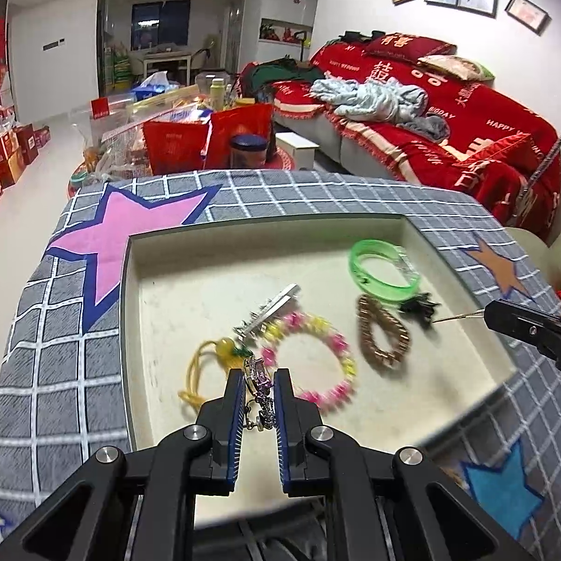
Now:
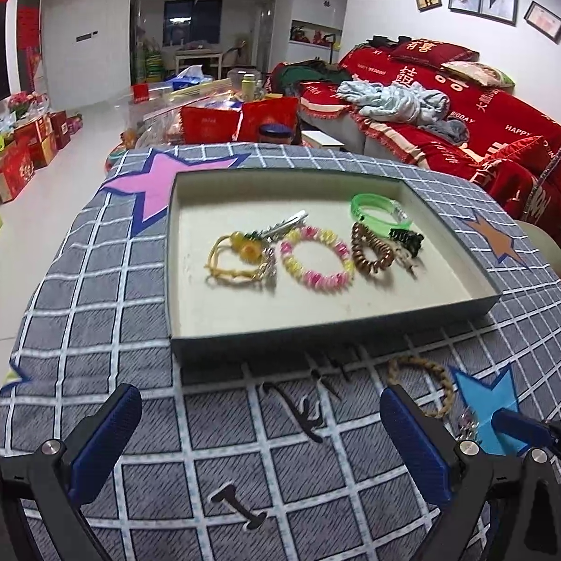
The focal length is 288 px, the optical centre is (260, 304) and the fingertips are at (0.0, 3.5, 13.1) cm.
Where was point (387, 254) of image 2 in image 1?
[402, 337]
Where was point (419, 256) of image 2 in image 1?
[433, 325]
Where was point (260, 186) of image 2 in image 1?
[236, 242]
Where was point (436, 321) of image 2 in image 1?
[456, 422]
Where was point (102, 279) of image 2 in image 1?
[58, 399]
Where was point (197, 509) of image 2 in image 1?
out of view
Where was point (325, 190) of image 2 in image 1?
[317, 239]
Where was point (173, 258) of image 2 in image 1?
[134, 369]
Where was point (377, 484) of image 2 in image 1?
out of view
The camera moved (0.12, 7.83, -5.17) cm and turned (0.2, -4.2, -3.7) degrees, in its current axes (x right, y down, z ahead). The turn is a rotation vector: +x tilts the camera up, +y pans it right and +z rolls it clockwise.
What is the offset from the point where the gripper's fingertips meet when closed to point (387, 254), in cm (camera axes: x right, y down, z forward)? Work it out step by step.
Match in image 1: (402, 337)
Lens distortion: too large to triangulate
Estimated depth ≈ 23.5 cm
Right of the camera ≈ 11.3 cm
Down from the camera ≈ -4.4 cm
From the fingertips = (right, down, depth) − fingertips = (11.3, -4.4, 23.5) − (0.0, 3.5, 13.1) = (11.3, -7.9, 10.4) cm
Between the fingers? no
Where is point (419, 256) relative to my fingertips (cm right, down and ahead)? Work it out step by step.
Match in image 1: (433, 325)
Lens distortion: too large to triangulate
Estimated depth ≈ 27.1 cm
Right of the camera ≈ 17.1 cm
Down from the camera ≈ -5.1 cm
From the fingertips = (right, down, depth) − fingertips = (17.1, -5.1, 27.1) − (0.0, 3.5, 13.1) = (17.1, -8.6, 14.0) cm
Between the fingers? no
